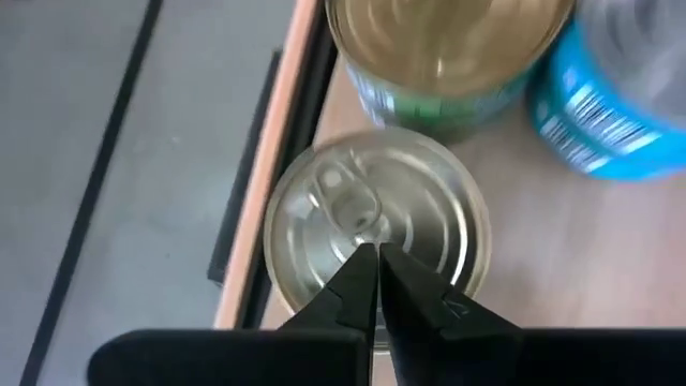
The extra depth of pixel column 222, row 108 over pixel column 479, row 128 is 103 cm.
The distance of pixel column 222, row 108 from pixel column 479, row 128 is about 117 cm.
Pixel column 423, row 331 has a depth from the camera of 6 cm.
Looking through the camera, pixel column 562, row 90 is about 12 cm away.
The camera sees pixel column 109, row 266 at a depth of 118 cm.
